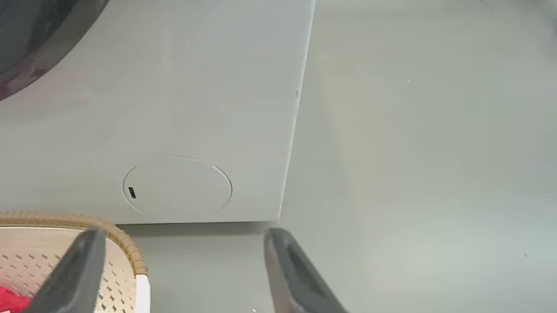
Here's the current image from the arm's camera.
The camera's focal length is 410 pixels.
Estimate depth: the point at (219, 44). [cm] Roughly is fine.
about 31 centimeters
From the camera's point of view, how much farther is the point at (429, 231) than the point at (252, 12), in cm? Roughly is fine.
about 21 centimeters
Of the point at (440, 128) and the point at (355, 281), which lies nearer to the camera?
the point at (355, 281)
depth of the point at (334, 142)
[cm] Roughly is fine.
about 62 centimeters
